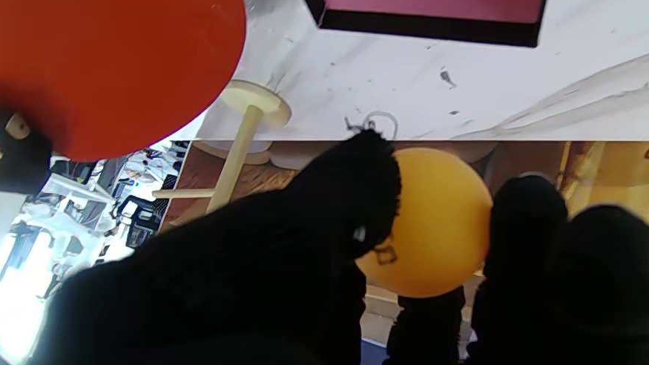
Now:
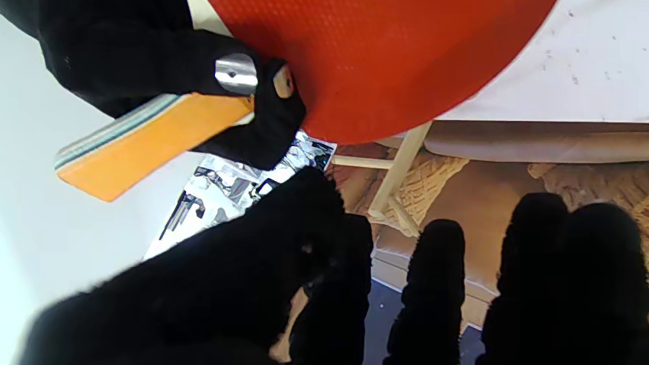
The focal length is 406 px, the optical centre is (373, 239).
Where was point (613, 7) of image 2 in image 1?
[356, 61]
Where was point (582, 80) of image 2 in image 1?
[362, 110]
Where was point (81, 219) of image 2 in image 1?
out of view
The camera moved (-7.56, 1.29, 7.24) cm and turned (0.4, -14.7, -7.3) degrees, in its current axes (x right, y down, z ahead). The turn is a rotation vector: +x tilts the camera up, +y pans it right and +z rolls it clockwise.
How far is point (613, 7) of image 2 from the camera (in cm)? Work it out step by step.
Match in image 1: (356, 61)
Lens distortion: small
With the camera's turn undone = (356, 61) rotated by (-0.4, 14.7, 7.3) degrees = (485, 65)
Shift in x = 485 - 613 = -128 px
Pixels from centre = 485 - 373 = 112 px
Depth = (focal length * move right - pixels from centre * move ahead) / shift = (406 * (-7.56) - 112 * 7.24) / (-128) = (-3069.36 - 810.88) / (-128) = -3880.24 / (-128) = 30.3 cm
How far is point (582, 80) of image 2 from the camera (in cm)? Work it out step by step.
Match in image 1: (362, 110)
Lens distortion: small
With the camera's turn undone = (362, 110) rotated by (-0.4, 14.7, 7.3) degrees = (485, 115)
Shift in x = 485 - 582 = -97 px
Pixels from centre = 485 - 373 = 112 px
Depth = (focal length * move right - pixels from centre * move ahead) / shift = (406 * (-7.56) - 112 * 7.24) / (-97) = (-3069.36 - 810.88) / (-97) = -3880.24 / (-97) = 40.0 cm
